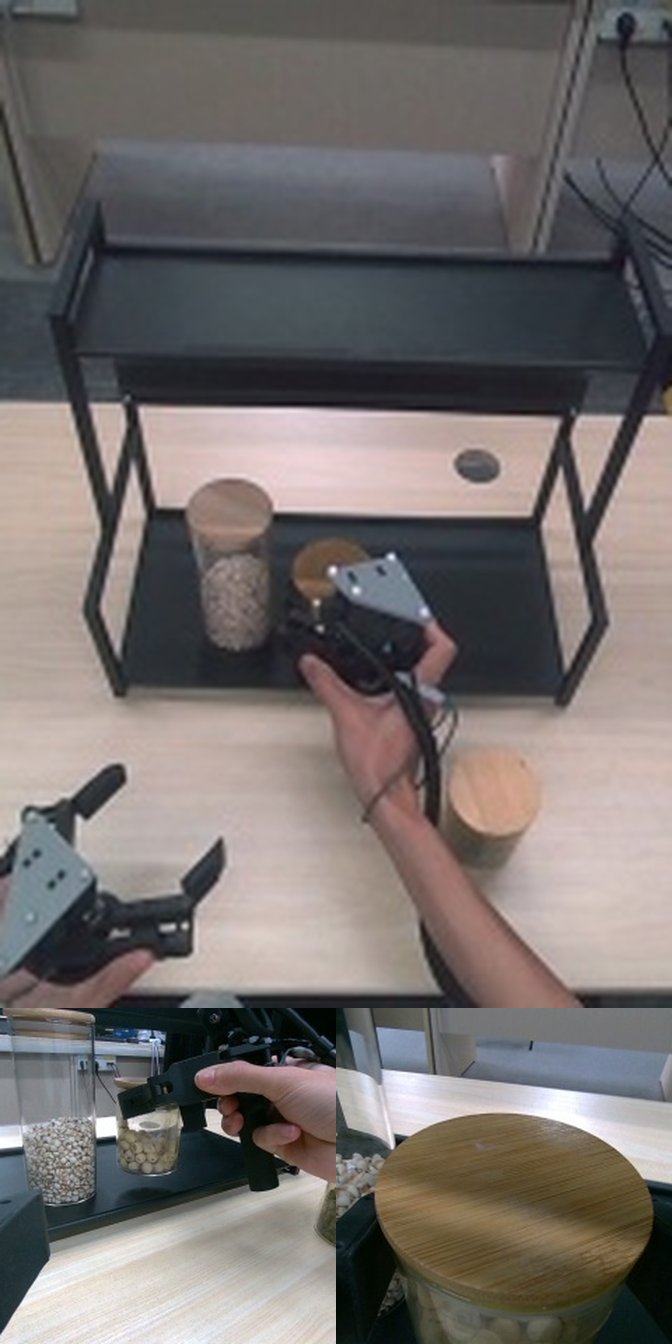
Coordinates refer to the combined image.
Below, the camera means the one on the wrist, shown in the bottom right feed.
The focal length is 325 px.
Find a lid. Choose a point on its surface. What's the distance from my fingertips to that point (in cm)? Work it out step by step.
Where the fingertips would meet: pixel (502, 1205), depth ≈ 11.2 cm
Lid: pixel (512, 1209), depth ≈ 7.8 cm
Forward = object depth − fingertip depth = 7.8 − 11.2 = -3.4 cm
Right of the fingertips ≈ 0.0 cm
Down from the fingertips ≈ -0.1 cm
Straight-line distance = √(forward² + right² + down²) = √((-3.4)² + 0.0² + (-0.1)²) = 3.4 cm
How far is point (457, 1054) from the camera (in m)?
2.027
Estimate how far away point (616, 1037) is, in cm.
152.3
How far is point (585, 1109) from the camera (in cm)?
42.2
